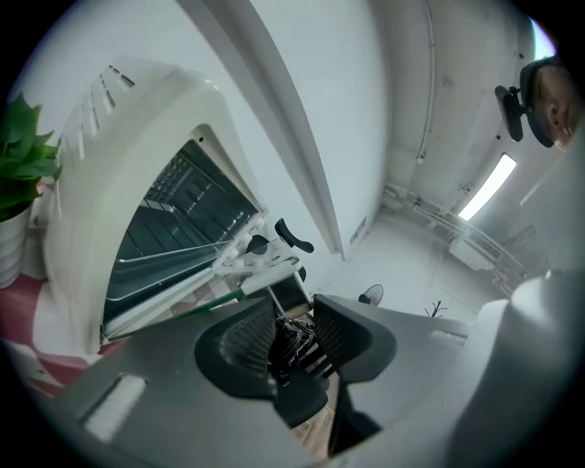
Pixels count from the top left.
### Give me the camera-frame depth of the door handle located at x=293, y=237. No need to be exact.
Approximately 92 cm.

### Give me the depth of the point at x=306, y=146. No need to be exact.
Approximately 74 cm.

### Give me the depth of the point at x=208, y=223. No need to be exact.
Approximately 34 cm.

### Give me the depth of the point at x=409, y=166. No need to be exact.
Approximately 168 cm.

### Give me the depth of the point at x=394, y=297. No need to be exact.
Approximately 216 cm.

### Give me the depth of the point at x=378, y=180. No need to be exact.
Approximately 187 cm.

